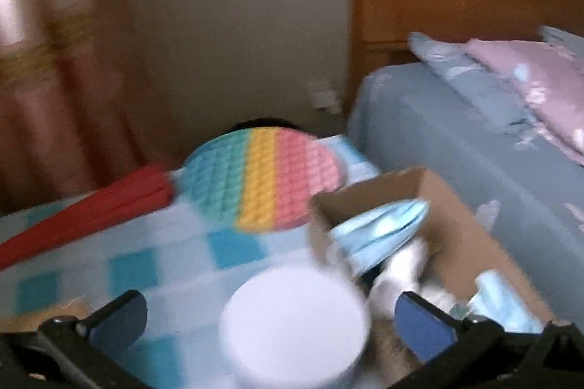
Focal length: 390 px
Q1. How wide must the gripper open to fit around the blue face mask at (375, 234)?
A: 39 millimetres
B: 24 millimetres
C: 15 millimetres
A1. A: 39 millimetres

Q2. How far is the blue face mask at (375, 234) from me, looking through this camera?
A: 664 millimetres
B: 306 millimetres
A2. B: 306 millimetres

